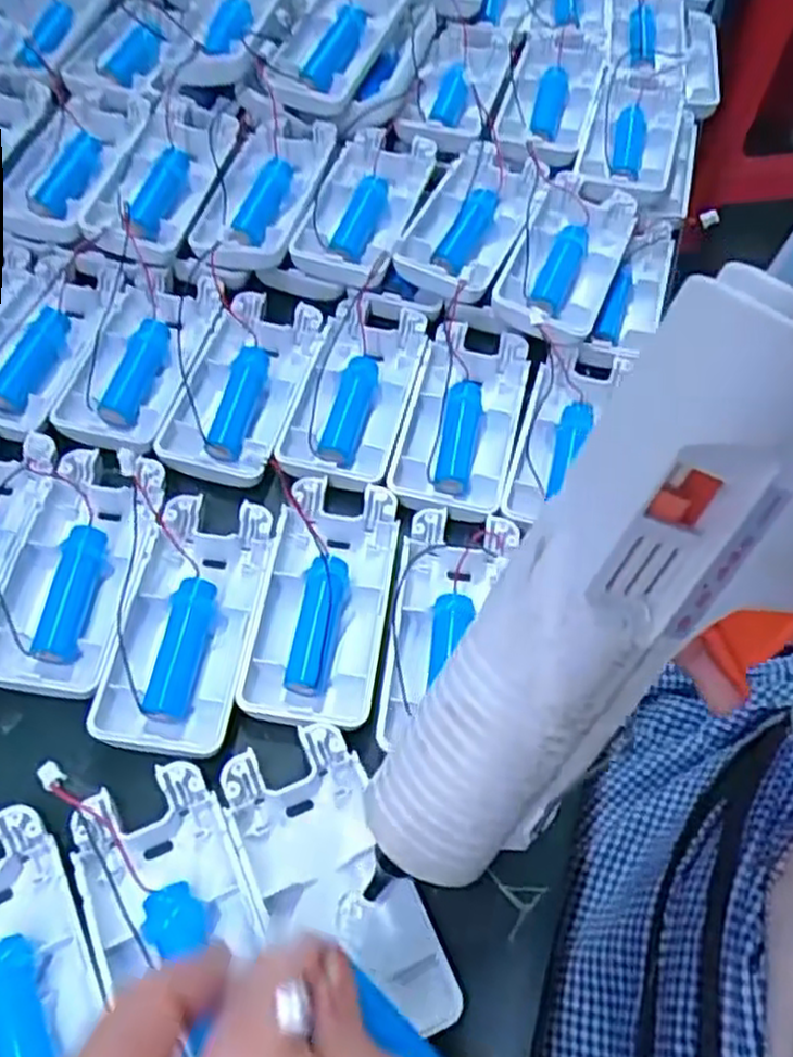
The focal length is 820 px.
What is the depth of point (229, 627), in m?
0.281
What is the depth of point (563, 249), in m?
0.353
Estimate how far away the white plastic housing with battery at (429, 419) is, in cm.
34.3
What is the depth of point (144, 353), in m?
0.336
